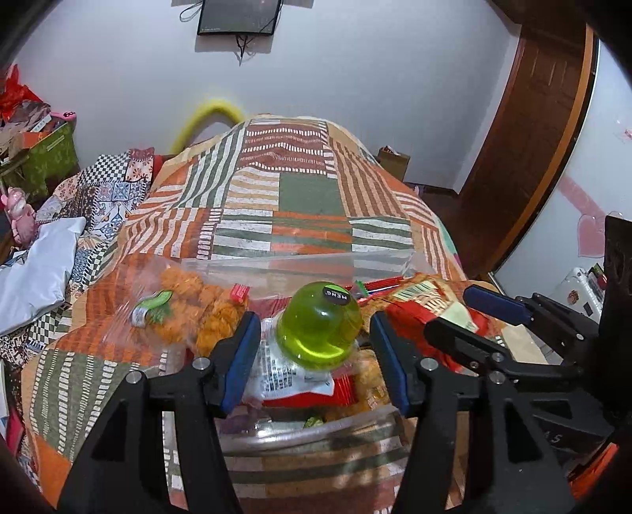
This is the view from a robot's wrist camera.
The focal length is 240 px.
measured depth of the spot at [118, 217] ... 0.574 m.
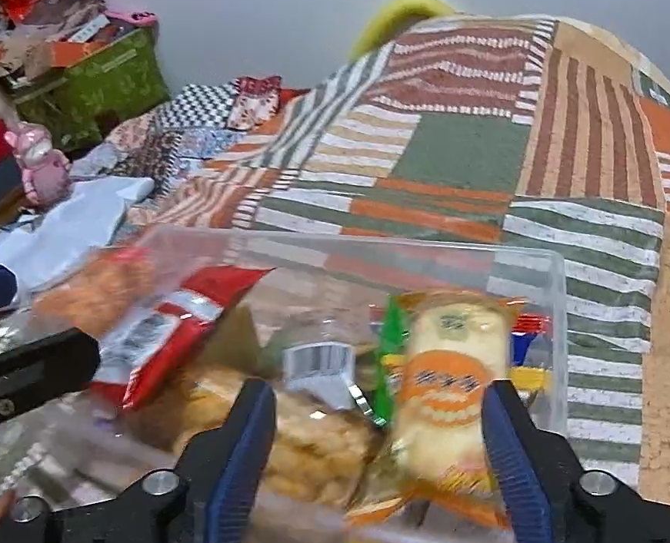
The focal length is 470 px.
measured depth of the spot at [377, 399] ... 0.182 m.
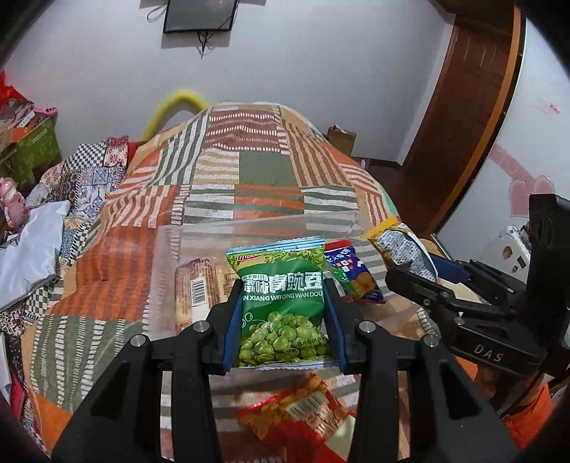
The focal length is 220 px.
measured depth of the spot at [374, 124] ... 1.702 m.
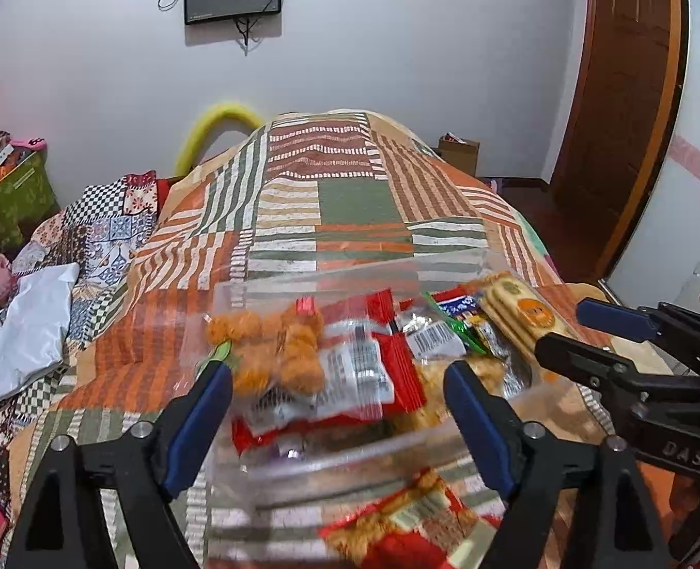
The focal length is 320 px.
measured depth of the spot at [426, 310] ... 0.239 m.
